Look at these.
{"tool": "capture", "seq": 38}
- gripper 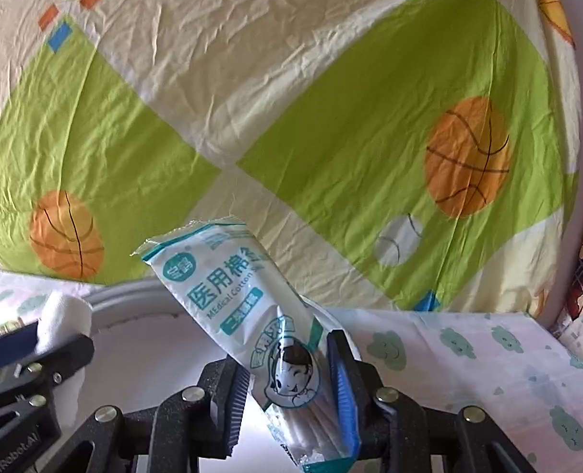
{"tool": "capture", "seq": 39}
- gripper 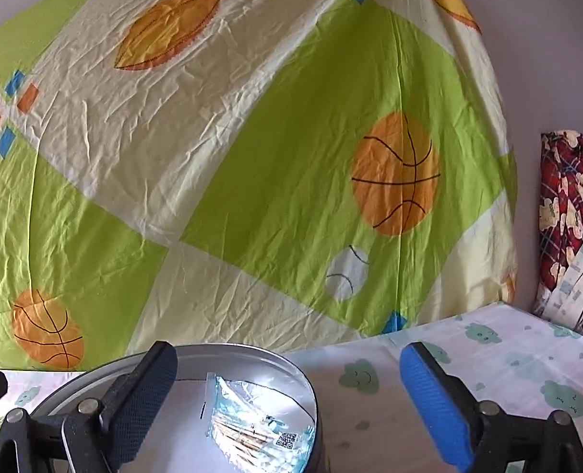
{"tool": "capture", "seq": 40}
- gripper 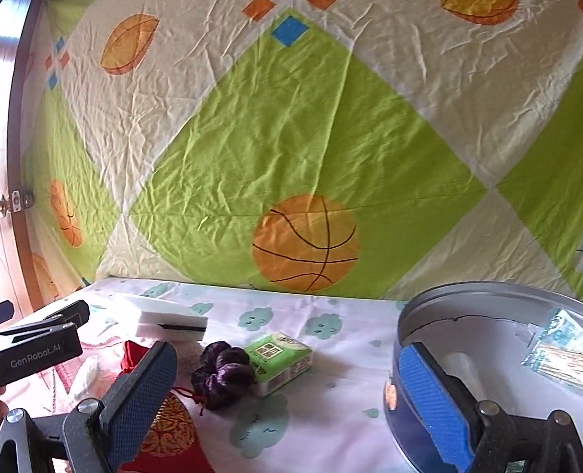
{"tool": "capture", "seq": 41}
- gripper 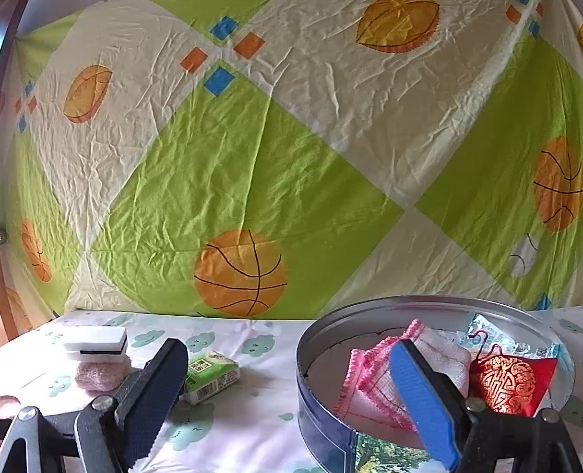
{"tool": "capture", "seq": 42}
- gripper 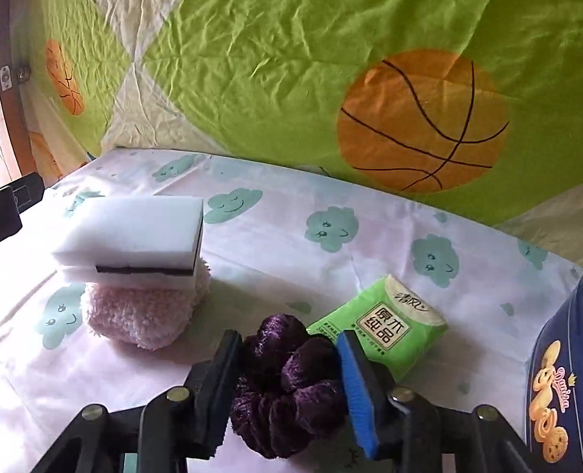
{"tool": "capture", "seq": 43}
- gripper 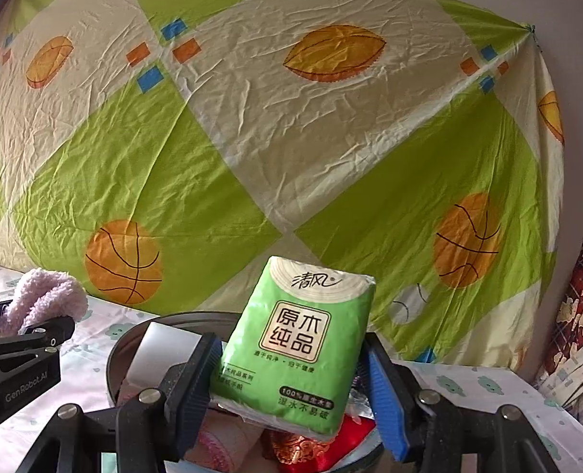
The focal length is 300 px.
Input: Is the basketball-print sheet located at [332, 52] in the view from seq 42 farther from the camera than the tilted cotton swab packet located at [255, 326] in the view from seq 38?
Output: yes
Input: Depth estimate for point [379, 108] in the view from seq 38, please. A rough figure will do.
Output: 31 cm
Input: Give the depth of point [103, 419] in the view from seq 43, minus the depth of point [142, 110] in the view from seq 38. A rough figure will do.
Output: -22 cm
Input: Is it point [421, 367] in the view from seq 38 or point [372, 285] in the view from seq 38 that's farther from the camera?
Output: point [372, 285] in the view from seq 38
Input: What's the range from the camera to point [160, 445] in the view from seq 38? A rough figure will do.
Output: 5 cm
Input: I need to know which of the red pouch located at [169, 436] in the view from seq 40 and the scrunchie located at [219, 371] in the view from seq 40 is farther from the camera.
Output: the scrunchie
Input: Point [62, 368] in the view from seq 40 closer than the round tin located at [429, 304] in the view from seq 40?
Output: yes
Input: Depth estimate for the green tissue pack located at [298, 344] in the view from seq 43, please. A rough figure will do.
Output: 10 cm
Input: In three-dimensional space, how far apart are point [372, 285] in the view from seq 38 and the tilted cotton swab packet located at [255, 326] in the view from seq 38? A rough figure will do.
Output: 30 cm
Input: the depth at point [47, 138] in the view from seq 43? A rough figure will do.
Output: 38 cm
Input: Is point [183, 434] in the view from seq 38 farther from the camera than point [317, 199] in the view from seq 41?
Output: no
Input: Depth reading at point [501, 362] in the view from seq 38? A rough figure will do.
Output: 26 cm
